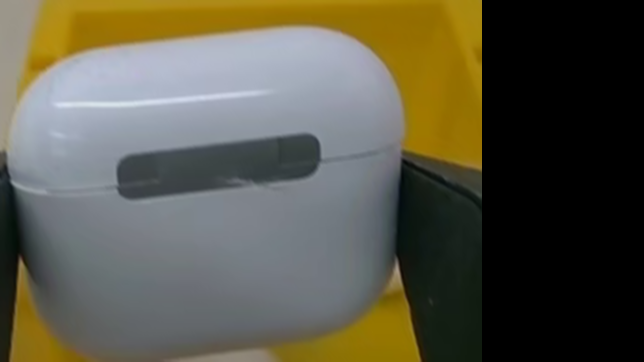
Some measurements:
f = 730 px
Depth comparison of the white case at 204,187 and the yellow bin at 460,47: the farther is the yellow bin.
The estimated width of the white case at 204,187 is 4.7cm.
